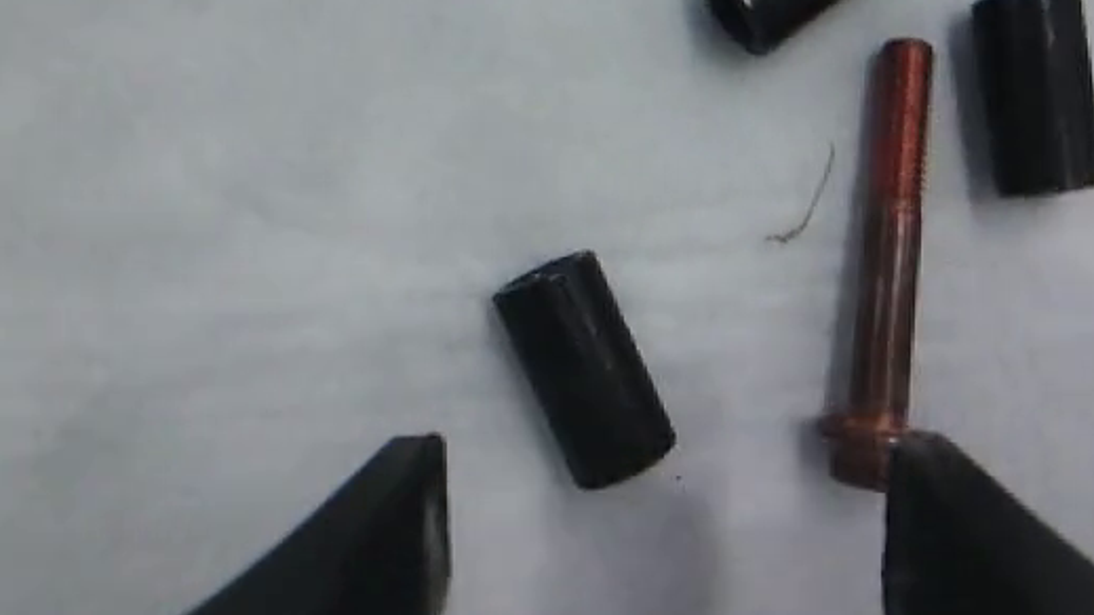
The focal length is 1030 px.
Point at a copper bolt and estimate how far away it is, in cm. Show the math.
Pixel: (867, 428)
Edges: (856, 485), (918, 40)
Span in pixels = √((918 − 856)² + (485 − 40)²) = 449 px
Real span ≈ 7.8 cm
Distance = focal length × real span ÷ span in pixels = 1030 × 7.8 ÷ 449 = 17.9 cm
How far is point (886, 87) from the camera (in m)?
0.184
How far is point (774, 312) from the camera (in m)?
0.188
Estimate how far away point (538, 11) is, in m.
0.177
